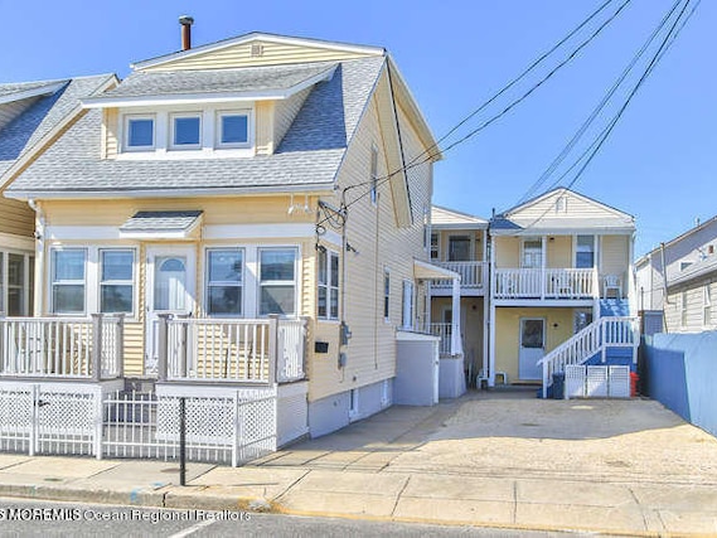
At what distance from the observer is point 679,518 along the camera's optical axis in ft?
28.4

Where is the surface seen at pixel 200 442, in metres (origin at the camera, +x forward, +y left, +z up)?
(12.29, 2.41, -2.67)

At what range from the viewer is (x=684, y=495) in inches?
378

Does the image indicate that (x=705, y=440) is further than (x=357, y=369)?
No

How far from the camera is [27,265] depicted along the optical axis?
16667 millimetres

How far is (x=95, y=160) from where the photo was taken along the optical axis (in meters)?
15.5

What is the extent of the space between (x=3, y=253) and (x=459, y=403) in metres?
12.0

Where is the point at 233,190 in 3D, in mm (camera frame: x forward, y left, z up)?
(13662, 2126, 1332)

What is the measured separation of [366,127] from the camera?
16906 millimetres

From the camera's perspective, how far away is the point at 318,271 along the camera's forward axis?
13.8m

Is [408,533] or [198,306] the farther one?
[198,306]

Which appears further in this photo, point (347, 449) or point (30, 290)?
point (30, 290)

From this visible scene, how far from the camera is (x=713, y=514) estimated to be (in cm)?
874

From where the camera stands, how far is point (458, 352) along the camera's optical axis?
24.5 m

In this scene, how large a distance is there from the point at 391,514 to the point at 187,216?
23.5 feet

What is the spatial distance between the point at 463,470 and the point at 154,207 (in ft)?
23.9

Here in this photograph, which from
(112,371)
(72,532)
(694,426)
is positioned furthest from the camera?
(694,426)

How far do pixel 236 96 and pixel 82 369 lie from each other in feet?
18.3

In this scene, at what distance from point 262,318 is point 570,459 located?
220 inches

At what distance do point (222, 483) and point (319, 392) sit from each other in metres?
4.38

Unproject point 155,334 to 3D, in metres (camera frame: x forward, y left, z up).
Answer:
(14.30, 3.62, -1.17)

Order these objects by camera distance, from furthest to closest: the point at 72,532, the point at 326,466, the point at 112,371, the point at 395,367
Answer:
the point at 395,367 → the point at 112,371 → the point at 326,466 → the point at 72,532

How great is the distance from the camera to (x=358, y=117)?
1532 cm
